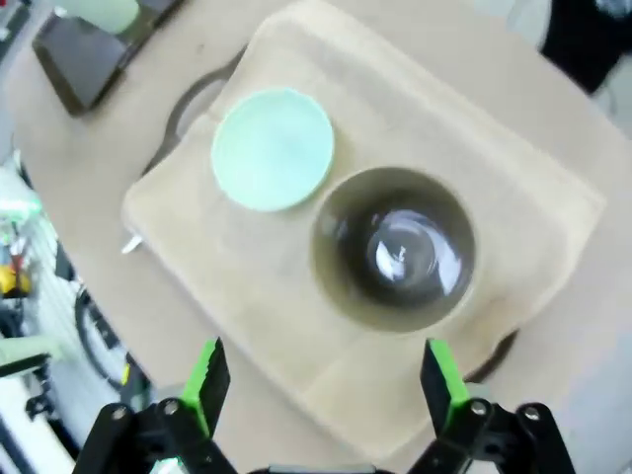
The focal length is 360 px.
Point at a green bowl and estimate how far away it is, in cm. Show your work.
Pixel: (274, 148)
Edges: (227, 196), (318, 105)
Size in the image = sqrt((318 - 227)^2 + (196 - 105)^2) = 129 px
Actual size ≈ 11.2 cm
Distance from the camera = focal length * actual size / size in the image = 360 * 11.2 / 129 = 31.3 cm
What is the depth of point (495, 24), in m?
0.305
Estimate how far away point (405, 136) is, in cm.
31.9
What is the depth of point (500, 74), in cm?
30.4
